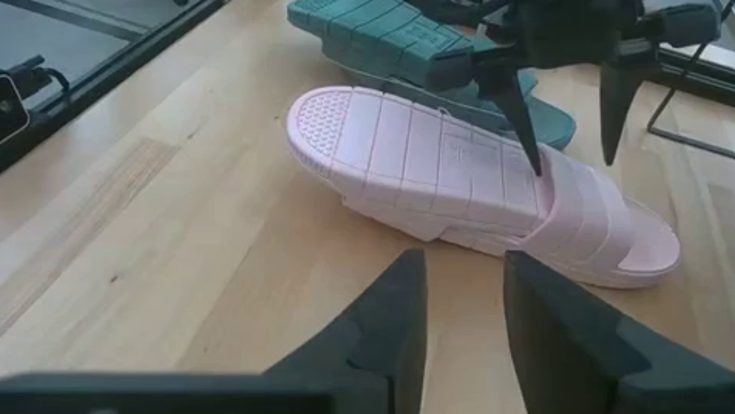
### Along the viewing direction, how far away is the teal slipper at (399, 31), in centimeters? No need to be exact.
about 48 cm

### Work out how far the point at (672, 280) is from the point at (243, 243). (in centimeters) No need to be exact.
about 34 cm

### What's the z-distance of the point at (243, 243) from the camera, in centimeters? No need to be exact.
about 36 cm

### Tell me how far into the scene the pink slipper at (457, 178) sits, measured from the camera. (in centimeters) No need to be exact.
about 35 cm

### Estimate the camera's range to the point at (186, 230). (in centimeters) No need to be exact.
about 36 cm

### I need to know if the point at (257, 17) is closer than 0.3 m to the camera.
no

